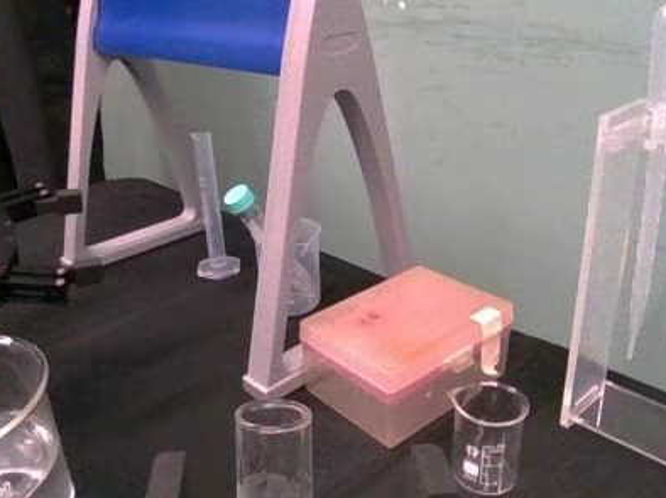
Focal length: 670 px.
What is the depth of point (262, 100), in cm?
105.7
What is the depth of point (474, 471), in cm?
35.6
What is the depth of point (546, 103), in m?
0.701
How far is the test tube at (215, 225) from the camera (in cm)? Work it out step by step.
Physical span: about 11.6 cm
Opposite edges: (213, 153), (218, 278)
Span in pixels = sqrt((218 - 213)^2 + (278 - 153)^2) = 125 px
Depth = focal length * physical span / span in pixels = 670 * 11.6 / 125 = 62.2 cm
